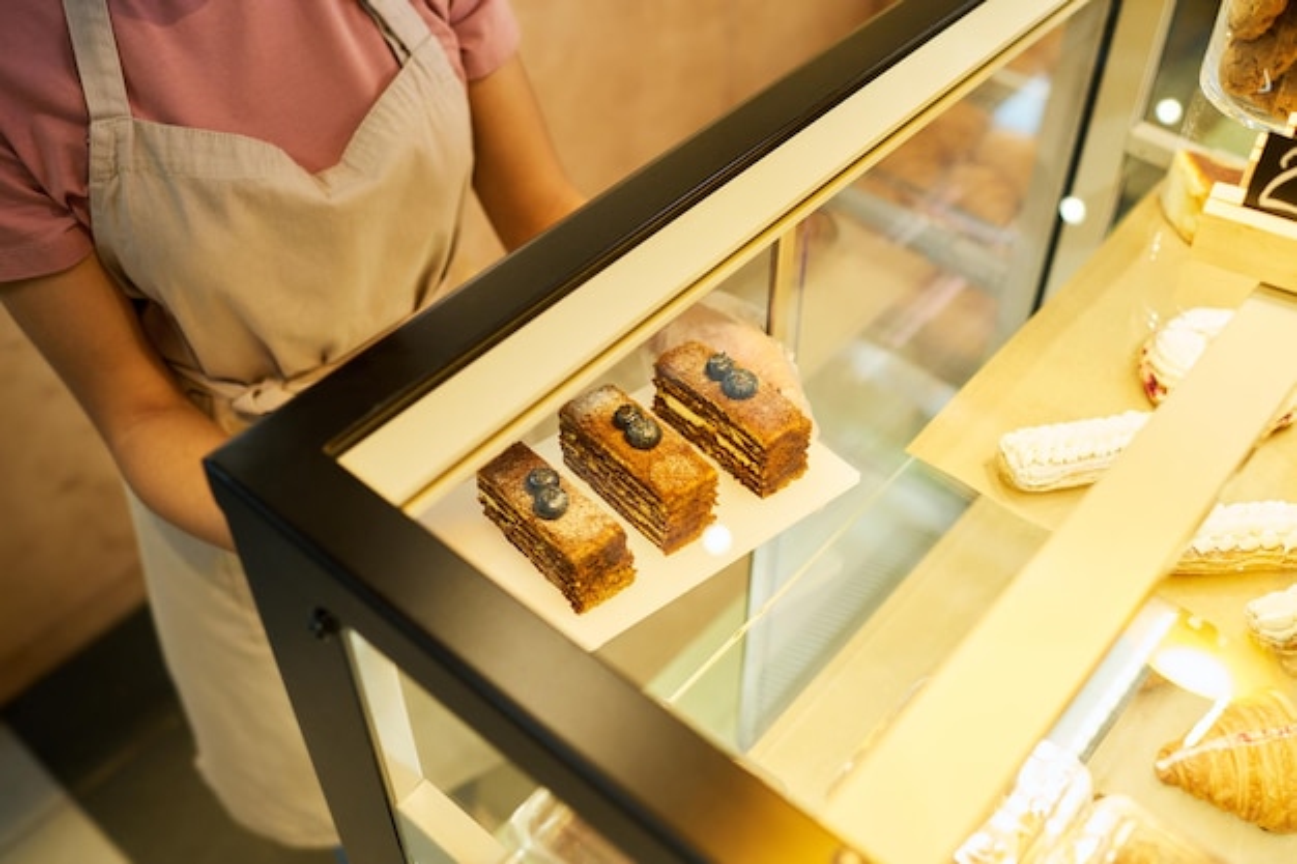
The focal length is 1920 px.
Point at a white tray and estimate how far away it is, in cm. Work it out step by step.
Position in the image: (647, 558)
Edges: (465, 558), (858, 479)
Apparent size = sqrt((858 - 465)^2 + (558 - 479)^2) = 401 px
Physical size ≈ 24.7 cm
Depth = focal length * physical size / apparent size = 1920 * 24.7 / 401 = 118.3 cm
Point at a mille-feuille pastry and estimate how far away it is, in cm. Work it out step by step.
Position in the image: (556, 527)
Edges: (492, 461), (618, 591)
Apparent size = sqrt((618 - 492)^2 + (591 - 461)^2) = 181 px
Physical size ≈ 10.8 cm
Depth = focal length * physical size / apparent size = 1920 * 10.8 / 181 = 114.6 cm
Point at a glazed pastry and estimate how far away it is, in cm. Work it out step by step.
Position in the image: (1065, 450)
Edges: (1001, 469), (1146, 421)
Apparent size = sqrt((1146 - 1001)^2 + (469 - 421)^2) = 153 px
Physical size ≈ 10.5 cm
Depth = focal length * physical size / apparent size = 1920 * 10.5 / 153 = 131.8 cm
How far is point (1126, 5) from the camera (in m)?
1.508
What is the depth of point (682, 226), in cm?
114.9
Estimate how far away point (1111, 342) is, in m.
1.485
